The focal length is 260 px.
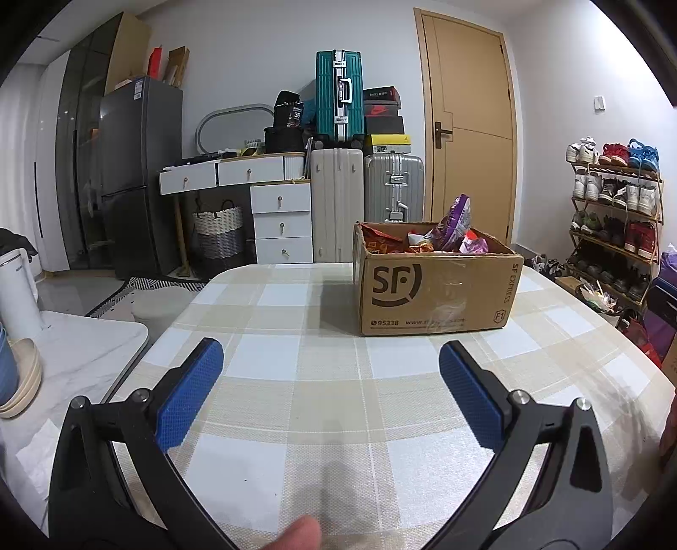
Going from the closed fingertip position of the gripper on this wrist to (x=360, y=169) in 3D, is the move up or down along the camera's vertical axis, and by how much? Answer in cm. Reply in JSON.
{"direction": "up", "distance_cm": 68.7}

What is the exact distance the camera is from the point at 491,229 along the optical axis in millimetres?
2728

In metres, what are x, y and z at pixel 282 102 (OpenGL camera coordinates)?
(-0.364, 1.208, -1.619)

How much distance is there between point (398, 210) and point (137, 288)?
226.8cm

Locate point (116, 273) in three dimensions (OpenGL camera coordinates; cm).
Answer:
(-230.4, -7.6, -206.6)

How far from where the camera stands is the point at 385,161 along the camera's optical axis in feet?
5.41

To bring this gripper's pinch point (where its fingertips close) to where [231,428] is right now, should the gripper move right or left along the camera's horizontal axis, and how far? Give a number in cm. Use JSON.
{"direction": "left", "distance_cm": 10.1}

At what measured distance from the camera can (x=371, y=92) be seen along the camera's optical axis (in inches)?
69.92

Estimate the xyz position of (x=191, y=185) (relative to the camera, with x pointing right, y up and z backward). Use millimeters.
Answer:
(-1118, 640, -1775)

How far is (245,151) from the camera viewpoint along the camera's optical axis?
179.5 cm

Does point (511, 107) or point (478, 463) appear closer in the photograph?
point (478, 463)

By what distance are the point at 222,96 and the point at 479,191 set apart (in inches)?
118.61

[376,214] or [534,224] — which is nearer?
[376,214]

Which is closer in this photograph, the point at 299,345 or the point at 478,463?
the point at 478,463

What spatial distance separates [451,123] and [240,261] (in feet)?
8.45

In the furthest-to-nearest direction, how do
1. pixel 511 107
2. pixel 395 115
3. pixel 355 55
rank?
pixel 511 107, pixel 395 115, pixel 355 55

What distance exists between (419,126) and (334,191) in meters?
1.42

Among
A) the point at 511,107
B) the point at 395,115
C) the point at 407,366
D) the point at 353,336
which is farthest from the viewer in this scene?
the point at 511,107

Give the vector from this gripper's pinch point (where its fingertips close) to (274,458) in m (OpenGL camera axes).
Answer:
(-0.051, -0.137, -0.052)

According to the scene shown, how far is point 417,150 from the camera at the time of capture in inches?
94.21

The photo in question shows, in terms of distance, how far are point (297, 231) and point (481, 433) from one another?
1854mm

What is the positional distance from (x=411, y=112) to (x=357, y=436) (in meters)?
2.79

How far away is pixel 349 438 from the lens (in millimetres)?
207

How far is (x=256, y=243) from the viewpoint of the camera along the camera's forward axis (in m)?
1.95

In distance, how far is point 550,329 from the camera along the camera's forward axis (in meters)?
0.30

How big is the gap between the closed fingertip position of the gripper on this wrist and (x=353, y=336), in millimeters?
250

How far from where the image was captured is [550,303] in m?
0.38
